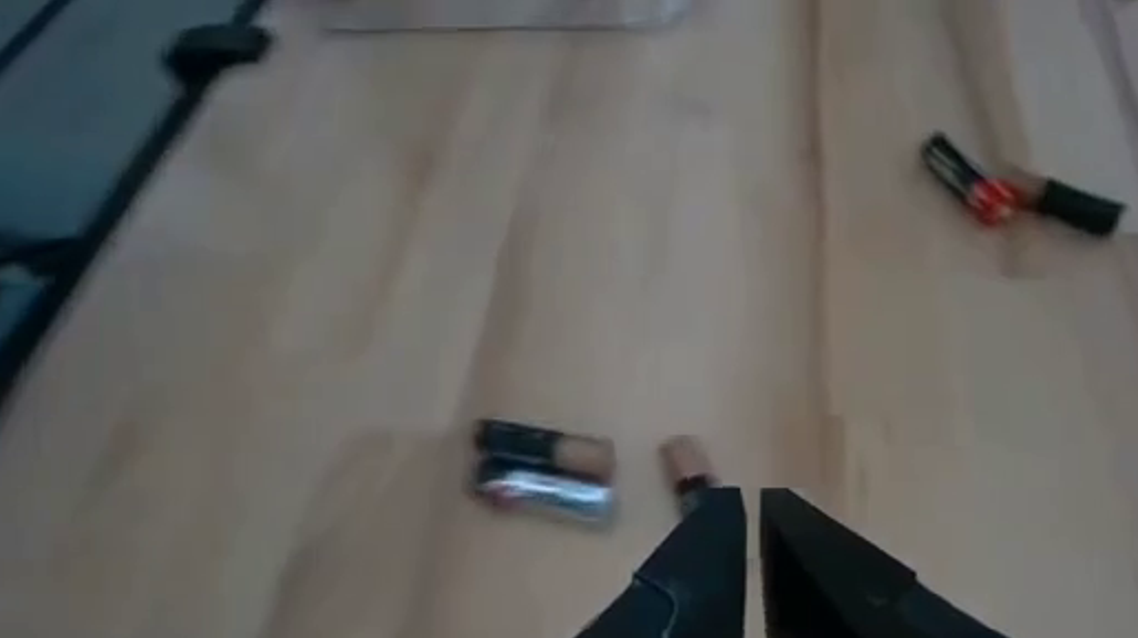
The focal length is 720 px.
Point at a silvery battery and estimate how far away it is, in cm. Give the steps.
Pixel: (515, 486)
Endpoints: (474, 475), (613, 510)
Apparent span = sqrt((613 - 474)**2 + (510 - 475)**2) = 143 px
True span ~ 4.9 cm
Depth = focal length * true span / apparent span = 720 * 4.9 / 143 = 24.7 cm
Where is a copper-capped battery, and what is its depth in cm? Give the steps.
Pixel: (577, 455)
Endpoints: (475, 429), (614, 463)
Apparent span = sqrt((614 - 475)**2 + (463 - 429)**2) = 143 px
True span ~ 5.1 cm
Depth = focal length * true span / apparent span = 720 * 5.1 / 143 = 25.7 cm
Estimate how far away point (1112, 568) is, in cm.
22.2
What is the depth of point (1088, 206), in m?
0.286
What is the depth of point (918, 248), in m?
0.296
